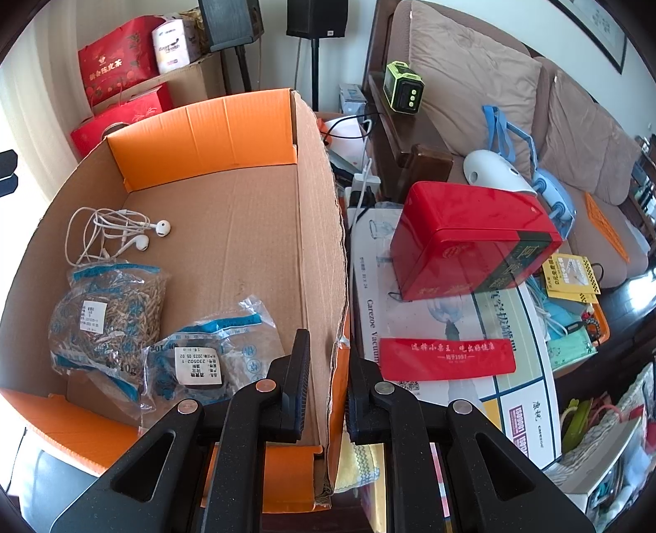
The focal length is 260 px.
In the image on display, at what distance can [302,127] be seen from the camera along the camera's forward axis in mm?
209

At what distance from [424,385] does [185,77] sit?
801 millimetres

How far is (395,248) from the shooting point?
0.297 metres

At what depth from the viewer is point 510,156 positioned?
51.9cm

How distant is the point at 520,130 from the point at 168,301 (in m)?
0.904

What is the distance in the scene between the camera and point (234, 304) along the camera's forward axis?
0.181m

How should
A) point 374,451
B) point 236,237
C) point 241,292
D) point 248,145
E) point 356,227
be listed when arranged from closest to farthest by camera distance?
point 374,451 < point 241,292 < point 236,237 < point 248,145 < point 356,227

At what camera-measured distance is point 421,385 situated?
9.05 inches

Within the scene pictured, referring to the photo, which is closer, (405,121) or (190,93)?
(405,121)

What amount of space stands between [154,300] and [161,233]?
0.269ft

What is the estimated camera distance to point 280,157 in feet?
0.880

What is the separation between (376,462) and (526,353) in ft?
0.853

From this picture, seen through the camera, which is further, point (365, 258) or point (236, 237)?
point (365, 258)

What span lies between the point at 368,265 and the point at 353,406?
246mm

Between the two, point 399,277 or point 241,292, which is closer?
point 241,292

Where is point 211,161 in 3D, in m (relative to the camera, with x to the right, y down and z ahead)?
(-0.134, -0.122, 0.255)

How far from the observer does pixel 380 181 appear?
0.469 metres

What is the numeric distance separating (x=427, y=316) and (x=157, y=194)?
0.354 meters

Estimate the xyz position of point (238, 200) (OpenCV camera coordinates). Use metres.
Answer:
(-0.090, -0.067, 0.242)

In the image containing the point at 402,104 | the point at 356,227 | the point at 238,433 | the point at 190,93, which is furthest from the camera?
the point at 190,93

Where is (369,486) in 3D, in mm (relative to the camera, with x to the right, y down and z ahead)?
(41, 210, 175)

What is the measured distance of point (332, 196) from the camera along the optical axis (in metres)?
0.123

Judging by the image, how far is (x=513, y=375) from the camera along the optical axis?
232 mm
